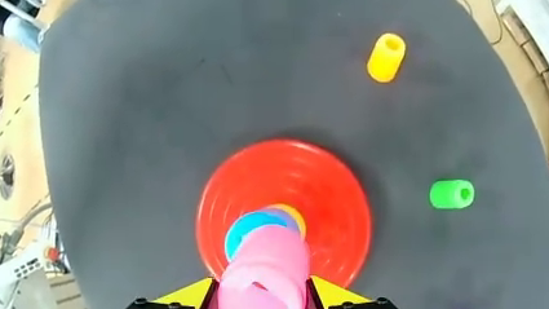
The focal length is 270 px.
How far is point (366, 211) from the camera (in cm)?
24.1
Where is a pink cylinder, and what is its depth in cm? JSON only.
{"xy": [262, 291], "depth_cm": 10.0}
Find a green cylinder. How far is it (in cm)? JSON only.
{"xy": [448, 194], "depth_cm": 20.9}
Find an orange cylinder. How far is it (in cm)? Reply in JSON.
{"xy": [388, 49], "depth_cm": 21.1}
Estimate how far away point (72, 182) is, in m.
0.329
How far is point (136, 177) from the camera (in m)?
0.305
